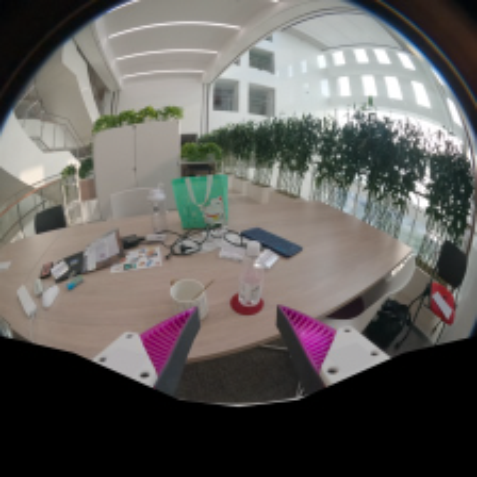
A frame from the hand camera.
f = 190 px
Is the green bag near (203, 201) more than 40 cm in width?
(1) Yes
(2) No
2

The green bag near (203, 201) stays put; to reach it, must the red coaster near (235, 305) move farther from the camera or closer to it?
(1) closer
(2) farther
2

what's the camera-frame offset from the white cup near (182, 292) to the red coaster near (235, 305) (left/right, up/down, forward/back)?
(1) left by 13 cm, down by 4 cm, forward by 3 cm
(2) left by 13 cm, up by 4 cm, forward by 3 cm
(3) right by 13 cm, up by 4 cm, forward by 3 cm
(4) right by 13 cm, down by 4 cm, forward by 3 cm
4

With the green bag near (203, 201) as the fixed target, is the red coaster near (235, 305) moved down or up in the image?
(1) up
(2) down
1

